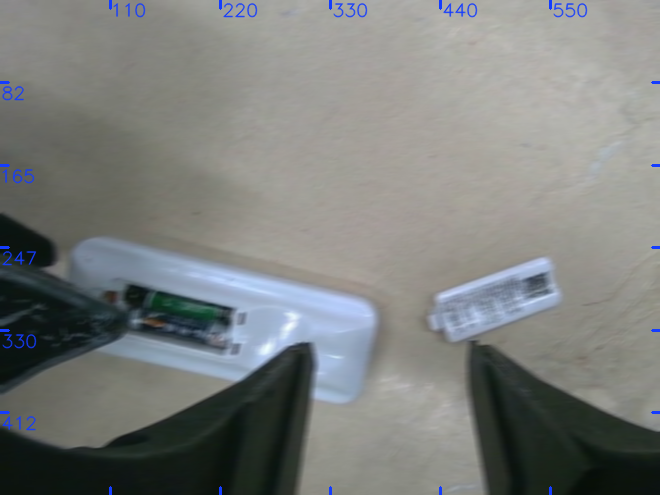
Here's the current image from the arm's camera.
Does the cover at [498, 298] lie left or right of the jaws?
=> Right
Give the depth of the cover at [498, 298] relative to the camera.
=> 8.5 inches
